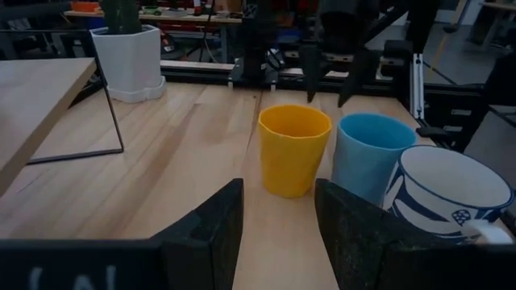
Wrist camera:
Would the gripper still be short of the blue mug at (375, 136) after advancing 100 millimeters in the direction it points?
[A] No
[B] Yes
[B]
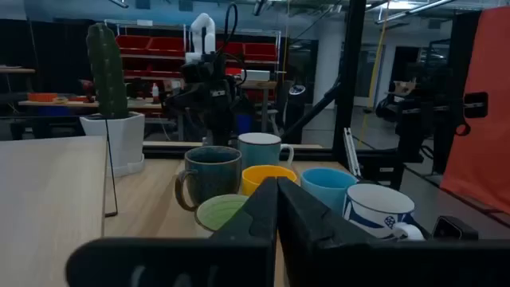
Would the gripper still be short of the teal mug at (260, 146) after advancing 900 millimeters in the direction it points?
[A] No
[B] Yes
[A]
